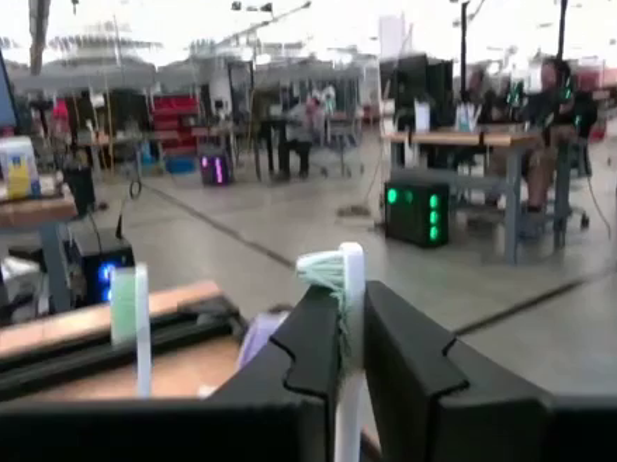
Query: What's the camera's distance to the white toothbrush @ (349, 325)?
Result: 10 cm
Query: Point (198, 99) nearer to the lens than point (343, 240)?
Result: no
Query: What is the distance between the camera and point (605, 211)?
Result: 398 cm
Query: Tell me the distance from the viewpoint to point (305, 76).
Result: 573 cm
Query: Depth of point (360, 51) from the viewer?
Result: 553 cm
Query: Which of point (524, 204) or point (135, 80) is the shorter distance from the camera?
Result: point (524, 204)
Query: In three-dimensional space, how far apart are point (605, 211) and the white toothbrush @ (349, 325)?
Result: 468 cm
